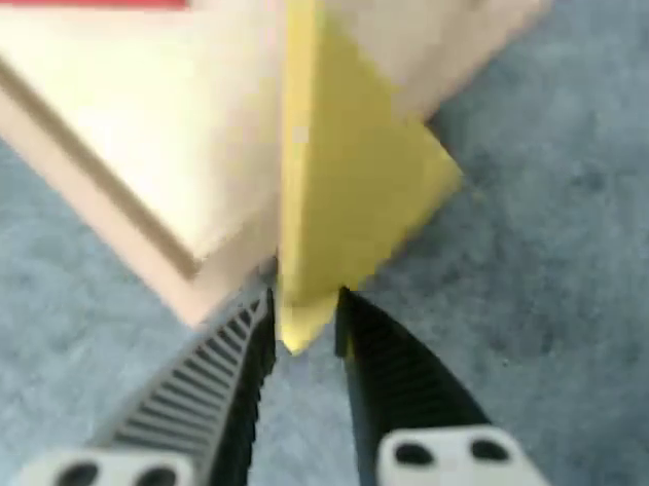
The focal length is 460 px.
If you measured straight from point 442,136 to point 109,277 with a ruler, what would you get? (Unit: centimeters) 10.6
quick check: point 230,427 or point 510,300 closer to cam? point 230,427
Check if point 442,136 is closer to camera than point 109,277. Write 1 for yes and 0 for no. 1
Report the depth value at point 241,128. (Unit: centimeters) 12.6
Range to point 533,374? (Unit: centimeters) 13.4
